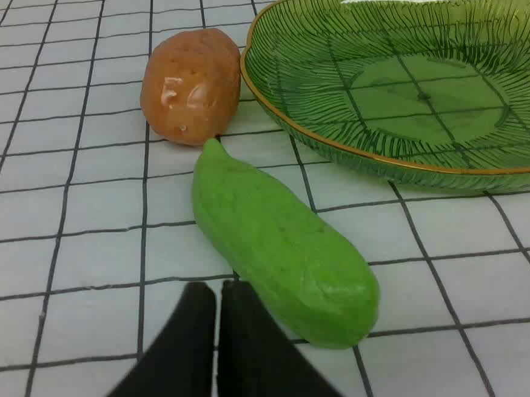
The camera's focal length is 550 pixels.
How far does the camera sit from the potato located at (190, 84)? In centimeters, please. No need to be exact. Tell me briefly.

The potato located at (190, 84) sits 32 centimeters from the camera.

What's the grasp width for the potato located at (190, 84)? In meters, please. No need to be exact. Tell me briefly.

A grasp on the potato located at (190, 84) requires a jaw opening of about 0.06 meters.

